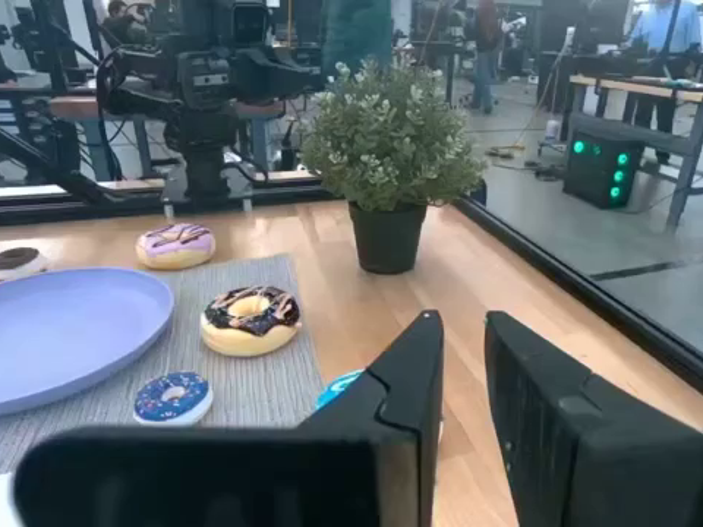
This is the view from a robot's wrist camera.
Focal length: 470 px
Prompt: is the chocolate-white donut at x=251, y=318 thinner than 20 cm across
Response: yes

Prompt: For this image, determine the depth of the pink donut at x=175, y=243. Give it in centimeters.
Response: approx. 52.4 cm

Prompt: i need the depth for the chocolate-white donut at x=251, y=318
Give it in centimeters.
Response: approx. 38.9 cm

